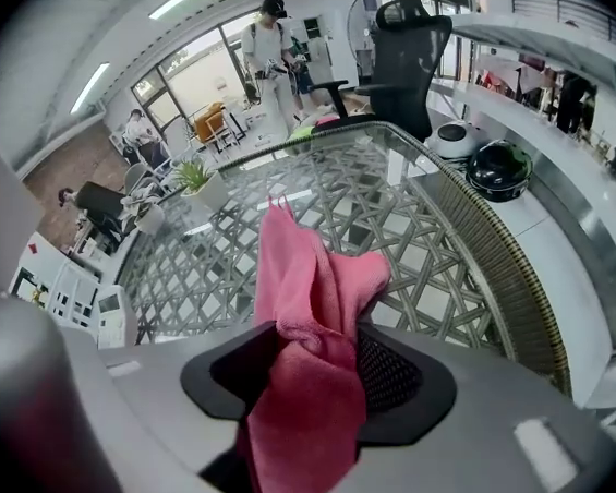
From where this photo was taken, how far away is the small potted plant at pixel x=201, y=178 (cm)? Around 20.1 centimeters.
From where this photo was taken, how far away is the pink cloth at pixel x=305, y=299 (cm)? Around 9.8 centimeters.
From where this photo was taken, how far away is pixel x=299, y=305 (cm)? Around 9.8 centimeters.
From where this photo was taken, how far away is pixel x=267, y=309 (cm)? Around 11.8 centimeters.
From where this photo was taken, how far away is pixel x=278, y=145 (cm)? Around 30.5 centimeters.
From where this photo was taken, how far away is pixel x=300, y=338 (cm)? Around 8.7 centimeters.
